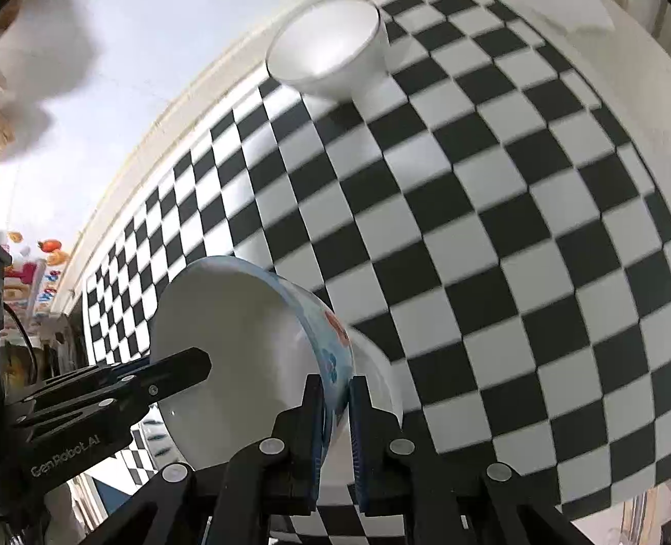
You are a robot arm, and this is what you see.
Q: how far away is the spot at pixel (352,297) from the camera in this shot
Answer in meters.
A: 0.243
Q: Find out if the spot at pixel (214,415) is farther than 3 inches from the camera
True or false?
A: true
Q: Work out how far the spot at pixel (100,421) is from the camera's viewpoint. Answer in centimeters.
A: 8.5
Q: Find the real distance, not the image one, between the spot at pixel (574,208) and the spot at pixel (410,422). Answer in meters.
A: 0.195
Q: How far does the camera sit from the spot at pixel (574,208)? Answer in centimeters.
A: 16.8
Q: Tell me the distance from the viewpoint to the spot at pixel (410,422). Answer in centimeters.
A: 20.9
